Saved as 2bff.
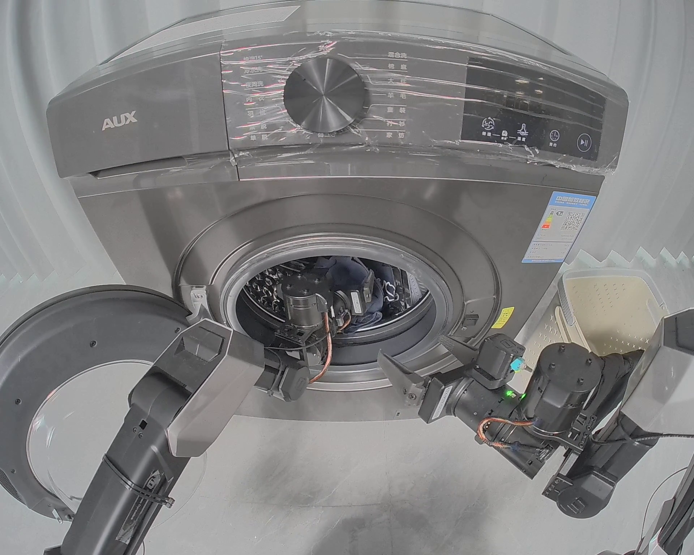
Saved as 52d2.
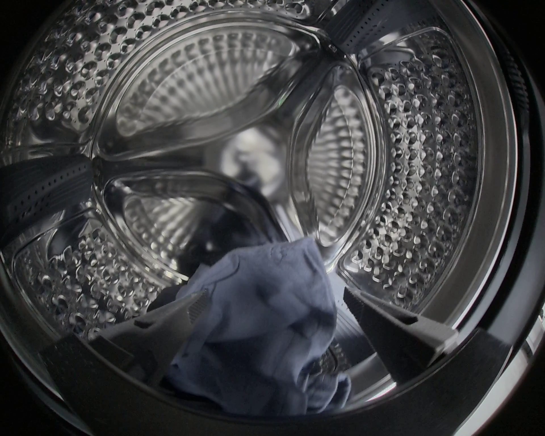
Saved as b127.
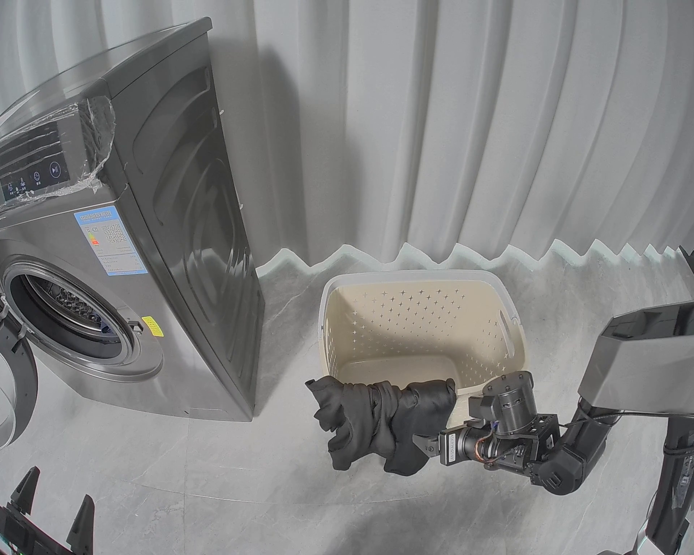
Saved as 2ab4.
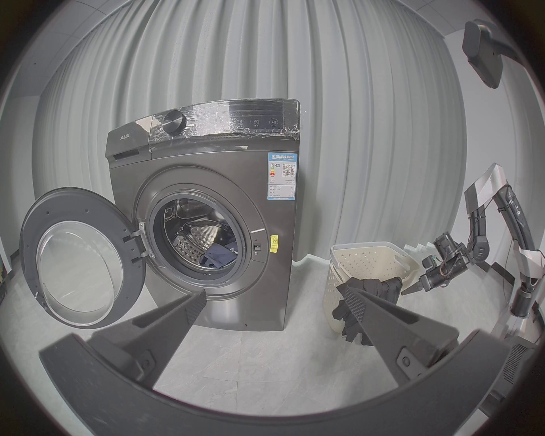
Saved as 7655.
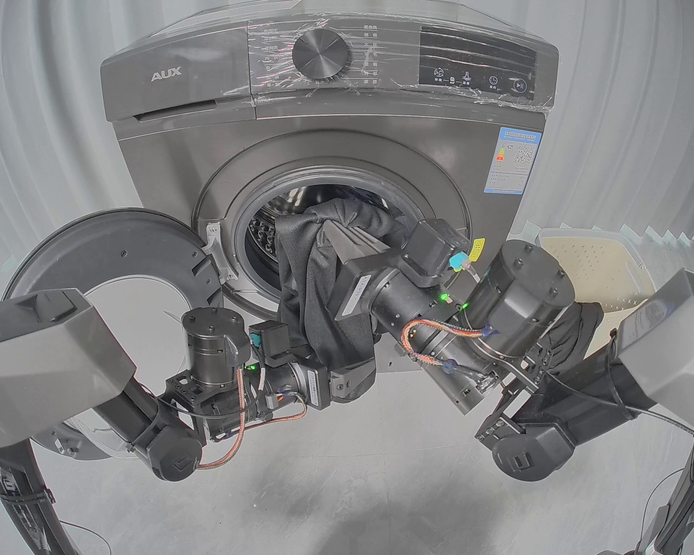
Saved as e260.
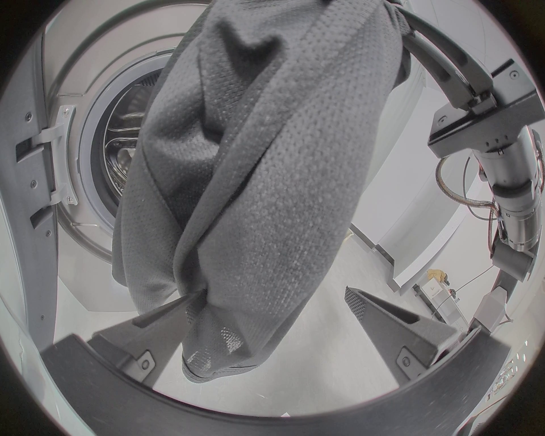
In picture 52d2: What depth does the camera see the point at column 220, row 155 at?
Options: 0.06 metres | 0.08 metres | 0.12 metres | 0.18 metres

0.18 metres

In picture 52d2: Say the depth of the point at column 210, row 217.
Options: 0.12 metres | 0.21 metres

0.21 metres

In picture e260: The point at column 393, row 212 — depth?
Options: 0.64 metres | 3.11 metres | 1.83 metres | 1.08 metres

1.83 metres

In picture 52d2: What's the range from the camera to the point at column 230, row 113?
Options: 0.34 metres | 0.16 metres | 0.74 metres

0.16 metres

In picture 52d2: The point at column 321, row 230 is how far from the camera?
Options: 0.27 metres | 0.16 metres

0.27 metres

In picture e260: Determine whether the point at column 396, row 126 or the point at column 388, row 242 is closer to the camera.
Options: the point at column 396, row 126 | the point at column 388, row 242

the point at column 396, row 126

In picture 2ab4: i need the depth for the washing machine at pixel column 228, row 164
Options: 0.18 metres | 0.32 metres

0.32 metres

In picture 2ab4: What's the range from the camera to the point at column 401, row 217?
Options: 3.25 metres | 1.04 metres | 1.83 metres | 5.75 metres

1.04 metres

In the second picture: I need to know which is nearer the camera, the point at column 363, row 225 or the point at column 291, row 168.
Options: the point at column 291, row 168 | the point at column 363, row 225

the point at column 291, row 168

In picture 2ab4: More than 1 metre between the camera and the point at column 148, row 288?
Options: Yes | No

No

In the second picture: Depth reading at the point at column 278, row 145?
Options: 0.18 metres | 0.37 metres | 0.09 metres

0.18 metres

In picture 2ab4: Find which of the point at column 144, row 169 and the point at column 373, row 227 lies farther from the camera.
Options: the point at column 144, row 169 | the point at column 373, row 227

the point at column 373, row 227

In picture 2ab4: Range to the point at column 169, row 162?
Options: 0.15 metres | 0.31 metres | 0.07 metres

0.31 metres

